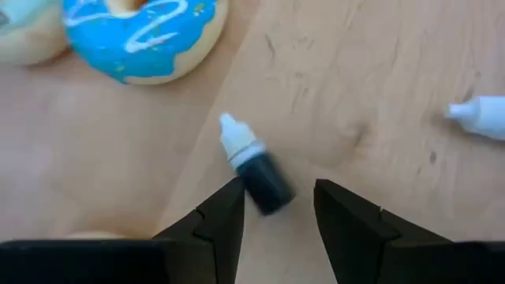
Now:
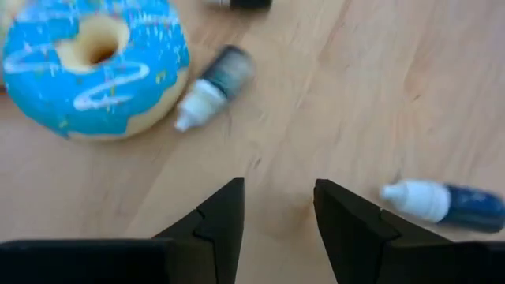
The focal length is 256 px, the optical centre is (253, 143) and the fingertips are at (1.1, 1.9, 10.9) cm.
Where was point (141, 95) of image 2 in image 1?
[183, 31]
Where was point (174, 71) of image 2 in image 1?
[212, 2]
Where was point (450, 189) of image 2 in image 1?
out of view
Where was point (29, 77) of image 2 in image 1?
[86, 28]
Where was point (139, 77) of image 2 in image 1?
[179, 13]
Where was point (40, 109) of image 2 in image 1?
[99, 57]
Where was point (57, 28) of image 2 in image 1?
out of view
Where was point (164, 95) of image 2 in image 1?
[205, 31]
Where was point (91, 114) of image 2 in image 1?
[142, 56]
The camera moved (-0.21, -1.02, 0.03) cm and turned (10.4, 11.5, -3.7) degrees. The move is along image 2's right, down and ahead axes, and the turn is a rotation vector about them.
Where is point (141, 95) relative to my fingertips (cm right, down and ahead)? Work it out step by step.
Match in image 1: (183, 31)
Lens distortion: small
With the camera's turn undone = (183, 31) rotated by (-10.4, -11.5, 3.7) degrees = (137, 71)
Shift in y = 71 - 95 = -24 px
Pixels from centre = 71 - 143 = -72 px
Depth = (focal length * move down - pixels from centre * move ahead) / shift = (256 * (-1.02) - (-72) * 0.03) / (-24) = (-261.12 - (-2.16)) / (-24) = -258.96 / (-24) = 10.8 cm
Right of the camera = (x - centre x) * depth / focal length = (141 - 253) * 10.8 / 256 = -4.7 cm
Down from the camera = (y - centre y) * depth / focal length = (95 - 143) * 10.8 / 256 = -2.0 cm
Offset = (right, down, depth) - fingertips = (-4.7, -2.0, 10.8) - (1.1, 1.9, 10.9) = (-5.8, -3.9, -0.1) cm
Between the fingers? no
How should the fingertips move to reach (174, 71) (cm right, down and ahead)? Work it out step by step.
Match in image 1: (212, 2)
Lens distortion: small
With the camera's turn undone = (212, 2) rotated by (-10.4, -11.5, 3.7) degrees = (170, 49)
Shift in y = 49 - 71 = -22 px
Pixels from centre = 49 - 143 = -94 px
Depth = (focal length * move down - pixels from centre * move ahead) / shift = (256 * (-1.02) - (-94) * 0.03) / (-22) = (-261.12 - (-2.82)) / (-22) = -258.3 / (-22) = 11.7 cm
Right of the camera = (x - centre x) * depth / focal length = (174 - 253) * 11.7 / 256 = -3.6 cm
Down from the camera = (y - centre y) * depth / focal length = (71 - 143) * 11.7 / 256 = -3.3 cm
Offset = (right, down, depth) - fingertips = (-3.6, -3.3, 11.7) - (1.1, 1.9, 10.9) = (-4.7, -5.2, 0.8) cm
Between the fingers? no
